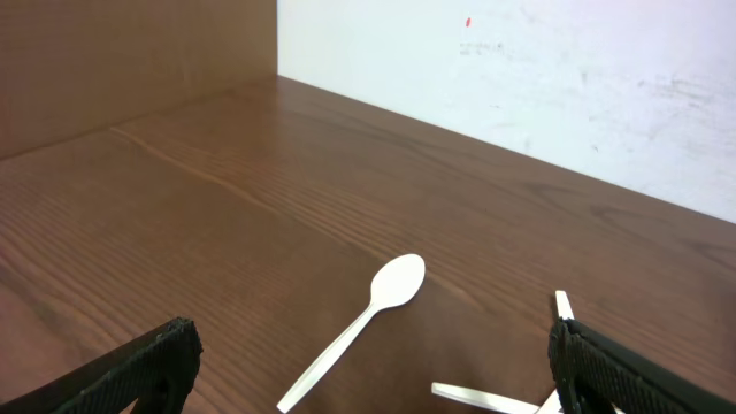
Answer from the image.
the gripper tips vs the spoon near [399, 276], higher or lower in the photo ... lower
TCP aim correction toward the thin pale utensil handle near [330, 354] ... left 29mm and down 142mm
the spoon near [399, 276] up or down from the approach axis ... down
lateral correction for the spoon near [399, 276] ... right
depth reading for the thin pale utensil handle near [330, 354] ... 270mm
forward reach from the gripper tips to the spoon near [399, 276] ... 195mm
